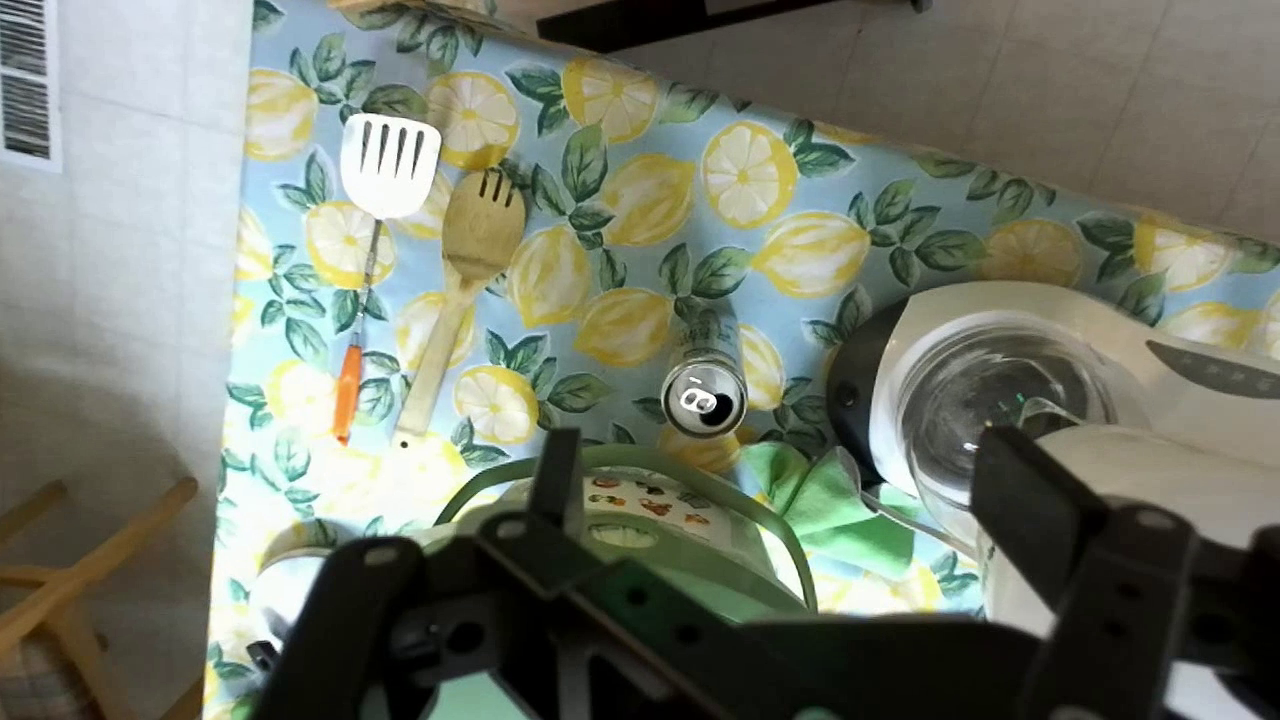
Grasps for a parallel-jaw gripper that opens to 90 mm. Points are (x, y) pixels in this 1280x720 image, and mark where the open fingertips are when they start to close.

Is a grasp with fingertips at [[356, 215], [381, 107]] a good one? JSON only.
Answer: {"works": true}

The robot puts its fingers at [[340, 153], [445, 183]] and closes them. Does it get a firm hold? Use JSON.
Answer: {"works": true}

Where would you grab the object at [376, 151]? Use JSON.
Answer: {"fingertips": [[380, 107], [406, 222]]}

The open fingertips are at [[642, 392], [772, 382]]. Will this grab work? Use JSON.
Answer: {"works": true}

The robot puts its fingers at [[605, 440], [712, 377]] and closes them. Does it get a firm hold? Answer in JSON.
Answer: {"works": false, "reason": "finger_hits_object"}

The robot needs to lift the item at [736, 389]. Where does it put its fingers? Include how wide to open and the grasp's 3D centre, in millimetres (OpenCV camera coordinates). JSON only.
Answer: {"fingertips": [[651, 379], [762, 392]], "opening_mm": 75, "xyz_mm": [42, 14, 492]}

